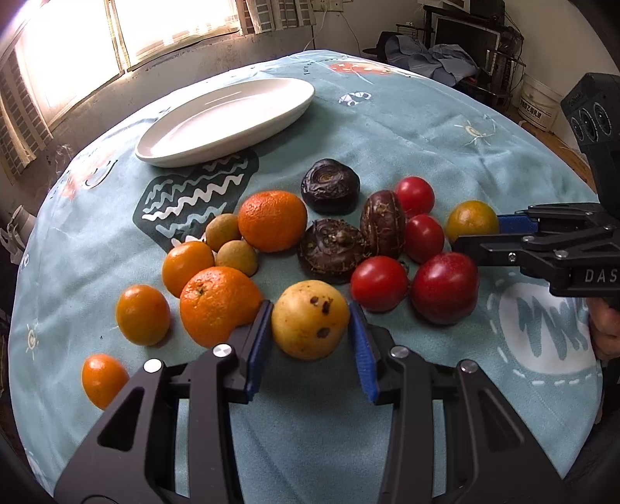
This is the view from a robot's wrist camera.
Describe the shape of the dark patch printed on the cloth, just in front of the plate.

It is shaped like a heart with wavy lines across it.

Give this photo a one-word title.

Fruit

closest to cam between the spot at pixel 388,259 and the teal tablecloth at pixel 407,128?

The spot at pixel 388,259.

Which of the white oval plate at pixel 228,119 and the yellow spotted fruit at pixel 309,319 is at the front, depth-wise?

The yellow spotted fruit.

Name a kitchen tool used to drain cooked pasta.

A colander

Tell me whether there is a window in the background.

Yes, there is.

